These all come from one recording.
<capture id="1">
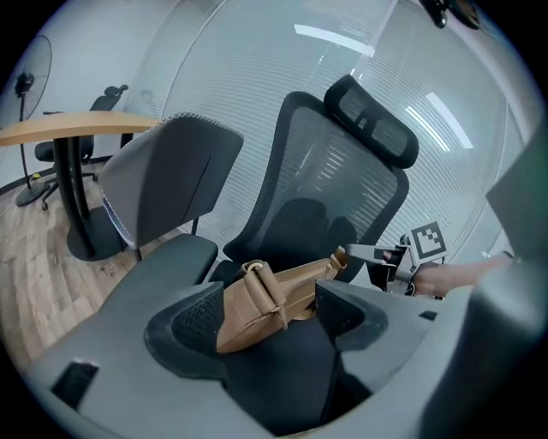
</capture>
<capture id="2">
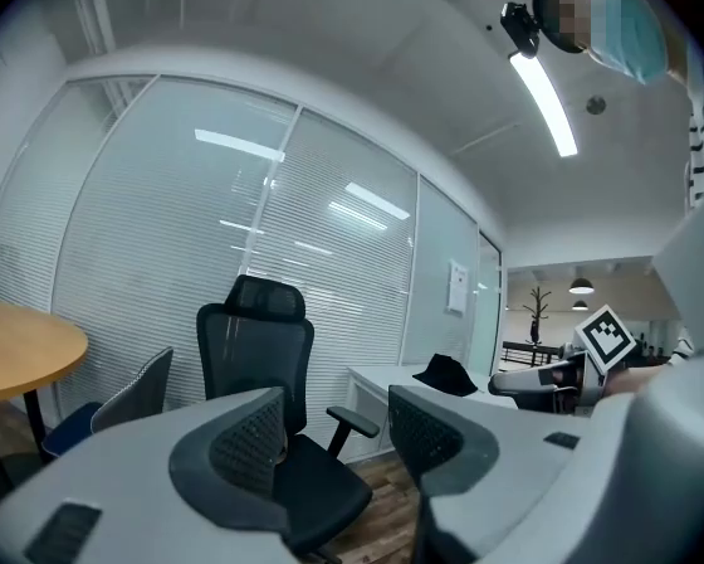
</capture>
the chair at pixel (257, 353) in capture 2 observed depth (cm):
70.0
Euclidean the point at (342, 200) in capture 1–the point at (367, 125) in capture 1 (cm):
25.5
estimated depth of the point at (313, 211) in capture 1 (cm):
35.3
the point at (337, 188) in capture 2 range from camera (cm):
115.6
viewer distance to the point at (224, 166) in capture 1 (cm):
42.7
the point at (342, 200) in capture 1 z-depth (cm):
35.8
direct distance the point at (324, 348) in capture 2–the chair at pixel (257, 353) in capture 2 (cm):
41.1
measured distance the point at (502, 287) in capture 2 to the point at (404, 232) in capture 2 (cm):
220.0
